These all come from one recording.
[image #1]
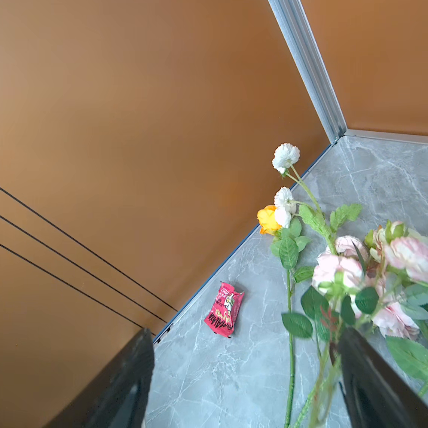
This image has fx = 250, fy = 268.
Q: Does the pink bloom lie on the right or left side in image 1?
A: right
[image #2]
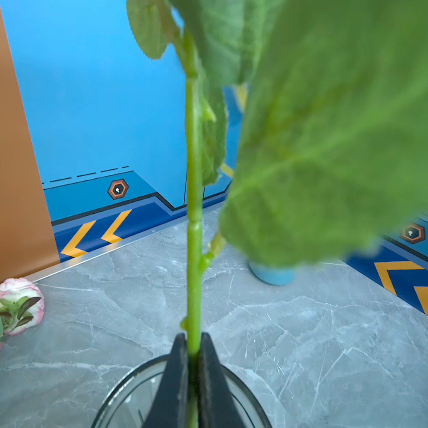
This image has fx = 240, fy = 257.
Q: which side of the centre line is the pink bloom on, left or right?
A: left
